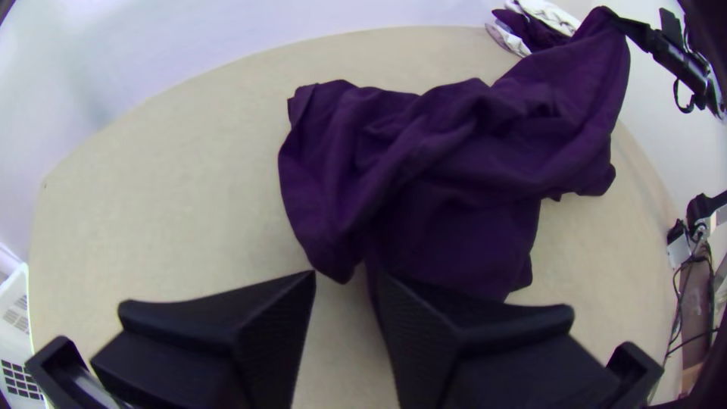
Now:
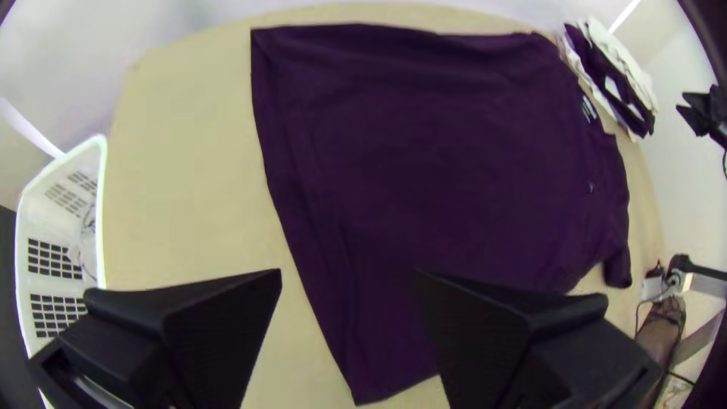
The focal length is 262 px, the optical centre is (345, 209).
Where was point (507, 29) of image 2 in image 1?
[431, 33]
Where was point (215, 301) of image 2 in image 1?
on the gripper
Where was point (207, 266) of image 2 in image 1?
out of view
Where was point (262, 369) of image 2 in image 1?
out of view
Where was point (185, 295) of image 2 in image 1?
on the gripper
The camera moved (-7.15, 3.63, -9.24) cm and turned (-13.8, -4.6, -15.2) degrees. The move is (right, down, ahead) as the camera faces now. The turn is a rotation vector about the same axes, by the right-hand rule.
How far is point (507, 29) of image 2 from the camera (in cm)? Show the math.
Same point in image 1: (431, 33)
Lens distortion: too large to triangulate
Estimated depth ~ 37.3 cm
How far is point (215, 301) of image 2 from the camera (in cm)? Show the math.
Same point in image 1: it moves with the camera, so can't triangulate
Estimated depth ~ 6.1 cm
